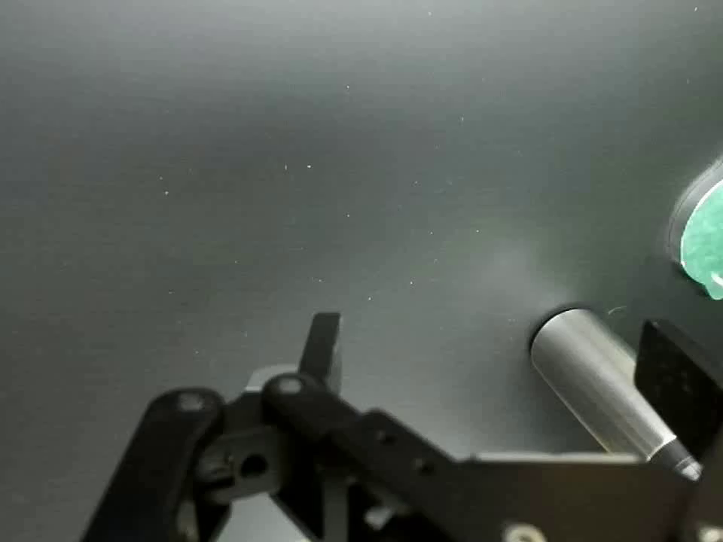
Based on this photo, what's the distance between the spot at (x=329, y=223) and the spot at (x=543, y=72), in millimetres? 237 millimetres
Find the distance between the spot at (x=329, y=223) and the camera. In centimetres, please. 51.4 centimetres
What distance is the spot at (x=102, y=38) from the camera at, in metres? 0.410 metres
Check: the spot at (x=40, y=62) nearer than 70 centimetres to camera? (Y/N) Y
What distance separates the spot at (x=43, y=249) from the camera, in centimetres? 47.0 centimetres
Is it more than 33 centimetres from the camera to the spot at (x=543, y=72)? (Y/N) Y
